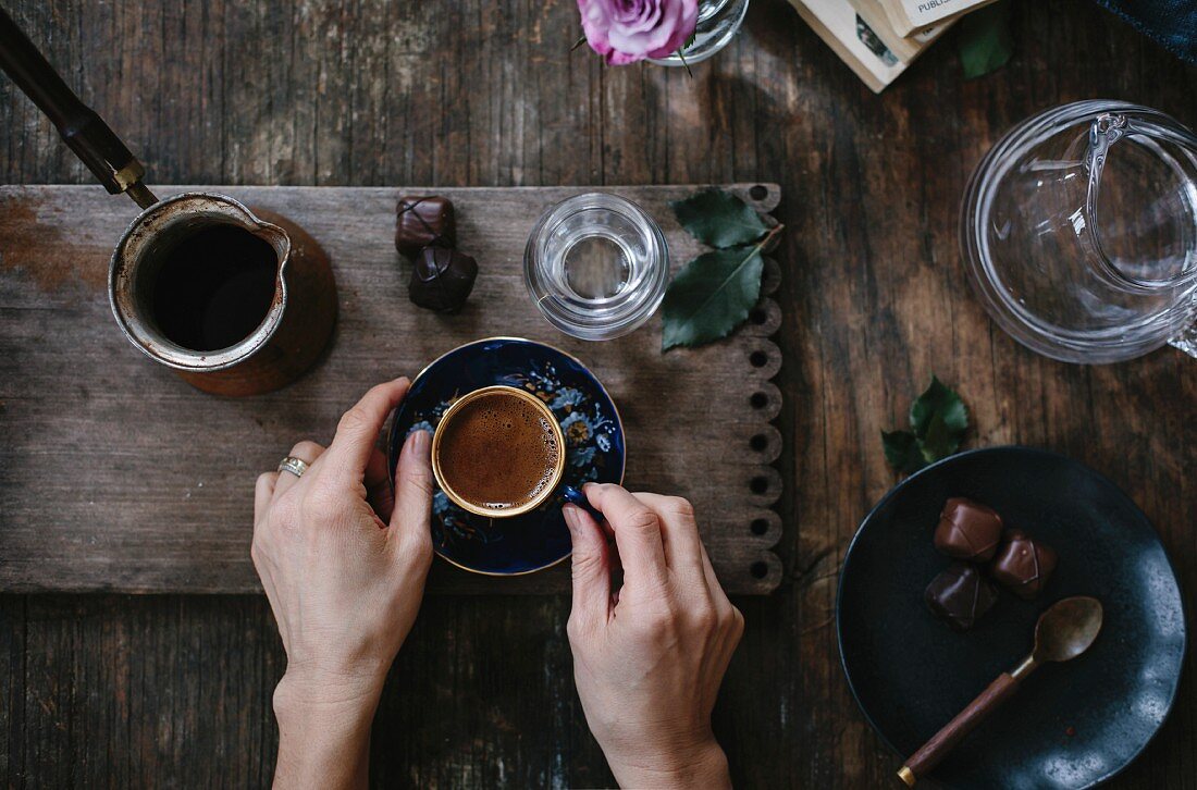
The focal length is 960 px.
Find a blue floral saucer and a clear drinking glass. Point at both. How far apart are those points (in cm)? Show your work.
Blue floral saucer: at (579, 441), depth ≈ 46.3 cm
Clear drinking glass: at (596, 266), depth ≈ 48.1 cm
Gap across the image ≈ 8.7 cm
Depth gap = 48.1 − 46.3 = 1.8 cm
Total distance = √(gap across the image² + depth gap²) = √(8.7² + 1.8²) = 8.9 cm
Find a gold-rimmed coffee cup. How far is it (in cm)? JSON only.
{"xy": [527, 495], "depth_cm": 45.5}
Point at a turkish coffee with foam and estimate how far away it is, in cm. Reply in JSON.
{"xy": [498, 452], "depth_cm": 45.4}
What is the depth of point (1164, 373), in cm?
50.6
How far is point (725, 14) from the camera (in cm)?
46.8
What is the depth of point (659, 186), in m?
0.49
